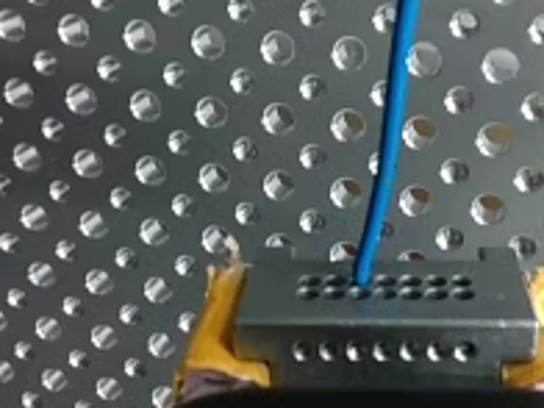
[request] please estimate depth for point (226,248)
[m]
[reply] 0.255
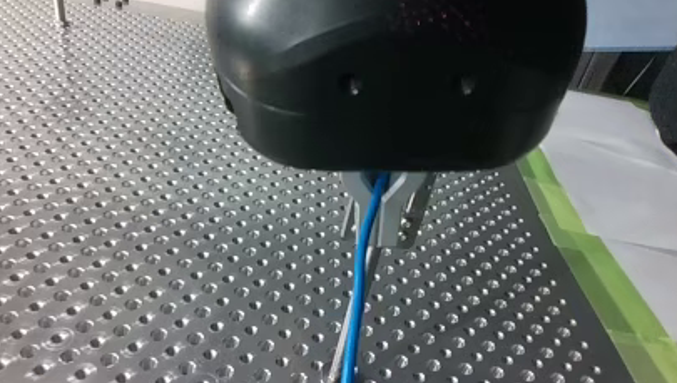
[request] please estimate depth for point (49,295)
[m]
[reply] 0.293
